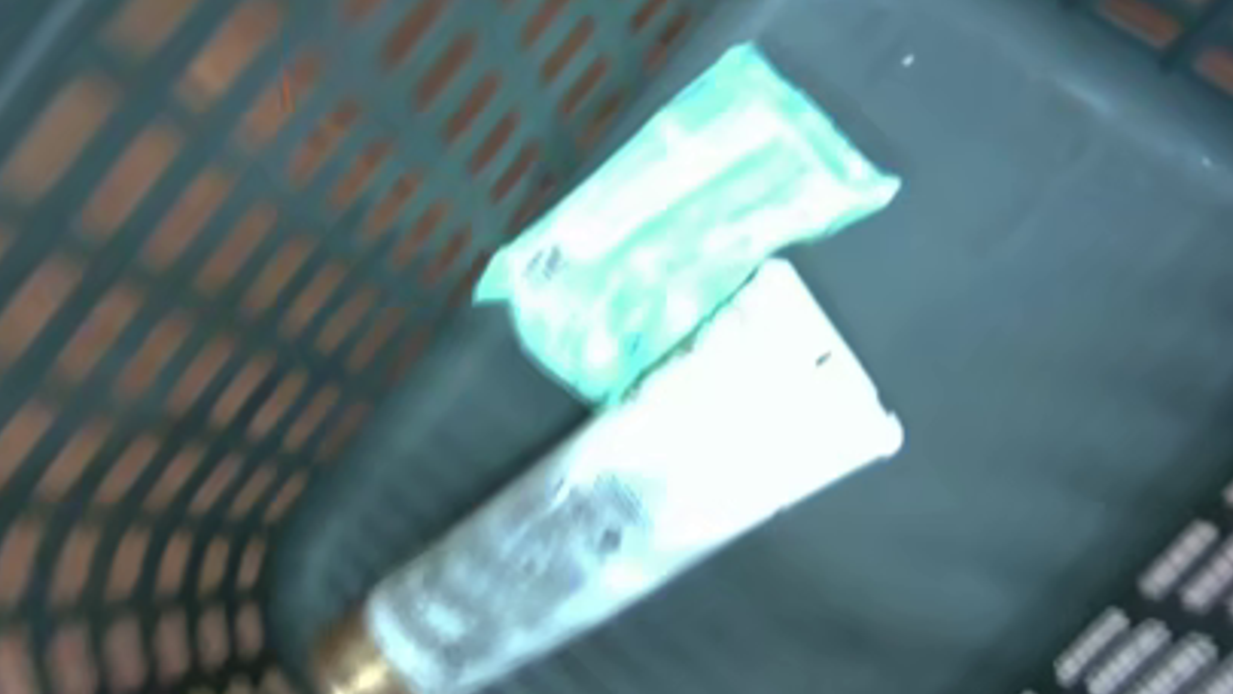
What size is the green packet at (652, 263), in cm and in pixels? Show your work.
True size ~ 12.8 cm
Endpoints: (540, 362), (823, 113)
Size in the image = sqrt((823 - 540)**2 + (362 - 113)**2) = 377 px
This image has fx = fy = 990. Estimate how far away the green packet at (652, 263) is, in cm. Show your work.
Distance = focal length * true size / size in the image = 990 * 12.8 / 377 = 33.6 cm
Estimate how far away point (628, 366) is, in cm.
34.5
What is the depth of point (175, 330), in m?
0.262
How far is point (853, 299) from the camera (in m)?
0.348
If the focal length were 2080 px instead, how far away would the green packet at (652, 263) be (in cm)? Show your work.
Distance = focal length * true size / size in the image = 2080 * 12.8 / 377 = 70.6 cm
